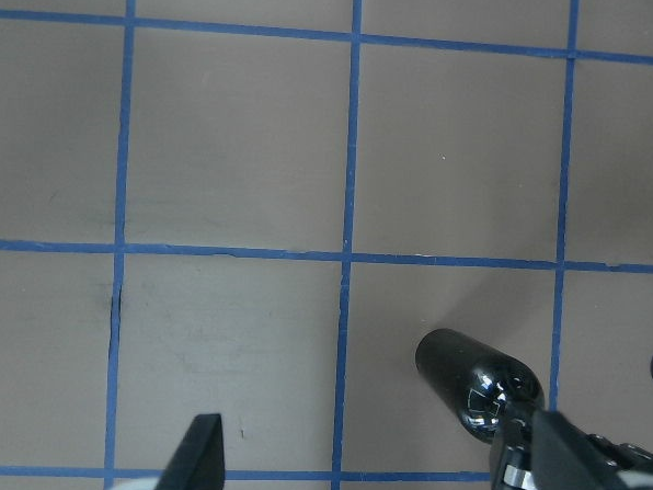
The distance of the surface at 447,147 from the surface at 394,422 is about 0.31 metres.
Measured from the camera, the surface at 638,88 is 0.56 metres away.
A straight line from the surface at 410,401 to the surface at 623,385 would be 0.25 metres long.
